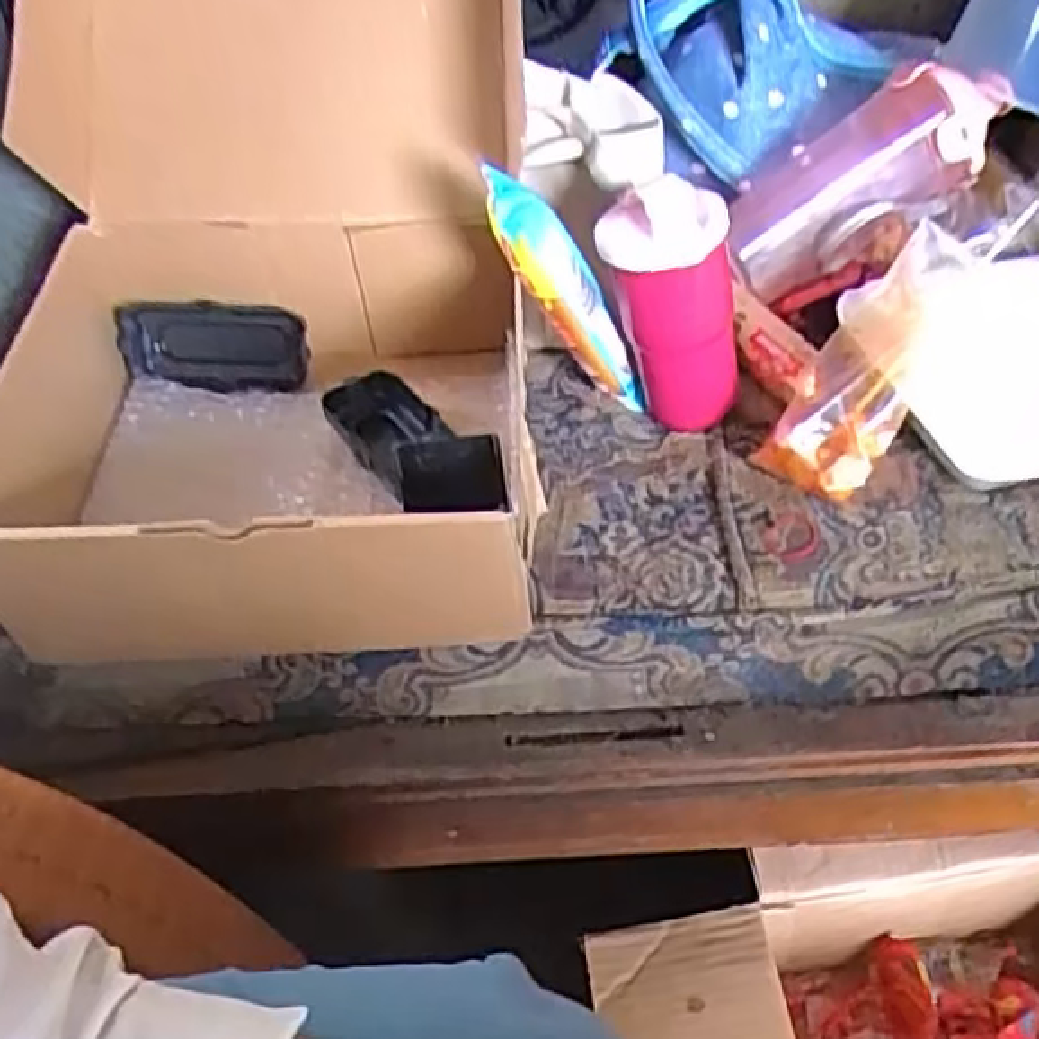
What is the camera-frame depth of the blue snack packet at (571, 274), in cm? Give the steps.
Edge pixels: (483, 162), (644, 412)
Physical size across the view ≈ 17.9 cm
Apparent size = √((644 − 483)² + (412 − 162)²) = 297 px
Focal length ≈ 1060 px
Distance from the camera = focal length × physical size / apparent size = 1060 × 17.9 / 297 = 63.9 cm
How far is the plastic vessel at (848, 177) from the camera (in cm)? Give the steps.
Edge pixels: (731, 253), (1007, 85)
Physical size across the view ≈ 22.2 cm
Apparent size = √((1007 − 731)² + (253 − 85)²) = 323 px
Distance from the camera = focal length × physical size / apparent size = 1060 × 22.2 / 323 = 72.9 cm
